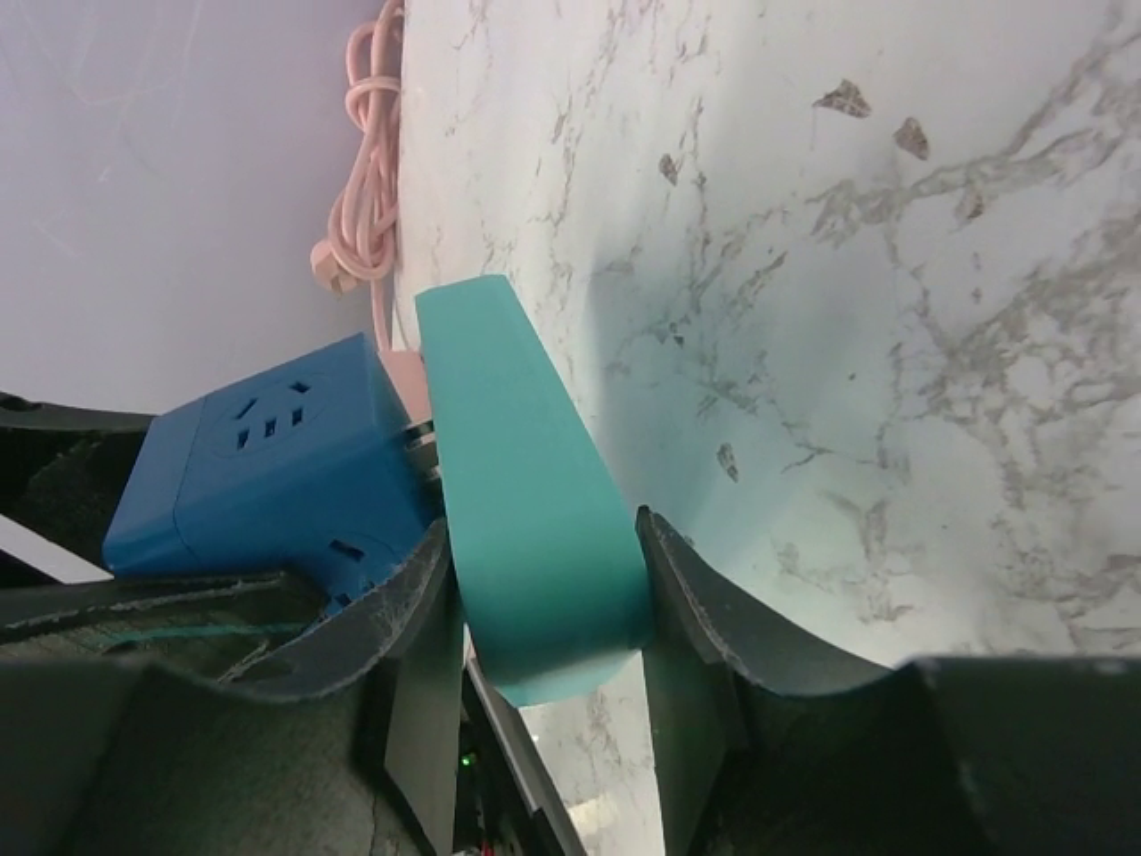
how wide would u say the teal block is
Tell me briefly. 2.9 centimeters
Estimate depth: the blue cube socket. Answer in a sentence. The camera is 13.9 centimeters from the blue cube socket.
